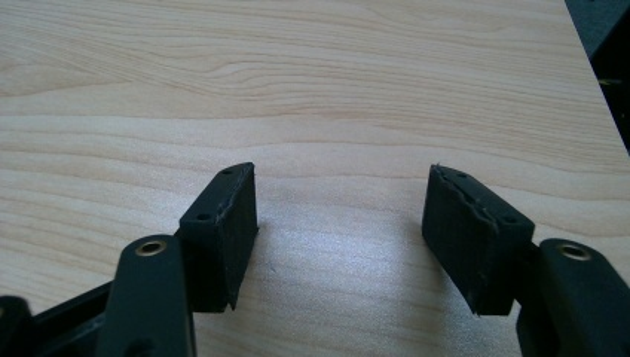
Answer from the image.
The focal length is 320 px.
1. Please report the distance between the lens and the spot at pixel [592, 264]. In cm, please.
6 centimetres
2. Give me the range from the camera to the spot at pixel [106, 268]. In cm, please.
10 centimetres
3. What is the direct line distance between the spot at pixel [491, 121] and the spot at pixel [547, 75]? In cm, please.
5 centimetres
